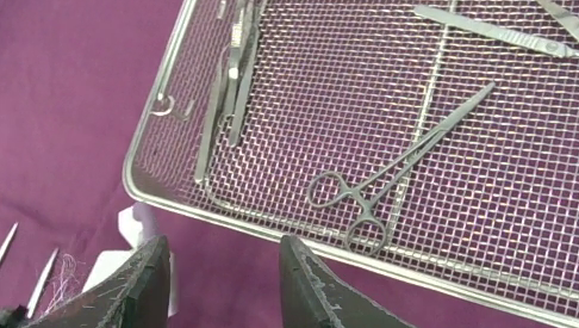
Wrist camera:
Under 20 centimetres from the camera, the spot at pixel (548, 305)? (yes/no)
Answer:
no
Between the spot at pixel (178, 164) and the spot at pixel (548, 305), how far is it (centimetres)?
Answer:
26.6 centimetres
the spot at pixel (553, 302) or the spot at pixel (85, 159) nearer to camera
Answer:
the spot at pixel (553, 302)
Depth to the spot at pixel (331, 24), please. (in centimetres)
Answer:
41.5 centimetres
